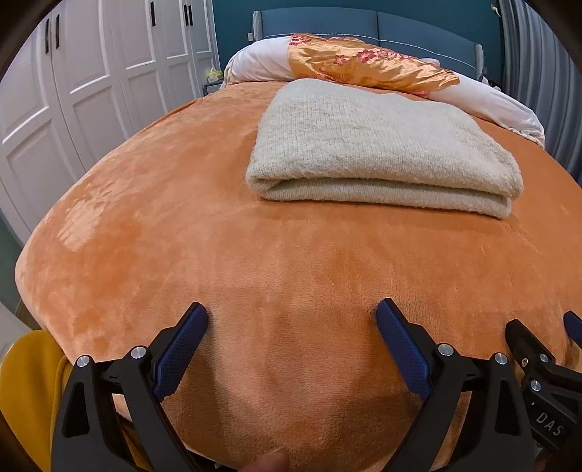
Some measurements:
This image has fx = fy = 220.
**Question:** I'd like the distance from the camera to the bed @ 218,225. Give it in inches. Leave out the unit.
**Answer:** 6.0

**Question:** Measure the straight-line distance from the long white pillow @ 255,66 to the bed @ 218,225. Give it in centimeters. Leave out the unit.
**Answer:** 97.6

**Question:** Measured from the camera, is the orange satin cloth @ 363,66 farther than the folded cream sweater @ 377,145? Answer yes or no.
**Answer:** yes

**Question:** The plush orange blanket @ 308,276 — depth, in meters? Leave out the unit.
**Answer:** 0.123

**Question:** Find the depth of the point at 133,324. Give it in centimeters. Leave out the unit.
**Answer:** 10.1

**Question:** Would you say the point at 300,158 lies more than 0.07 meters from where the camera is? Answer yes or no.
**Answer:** yes

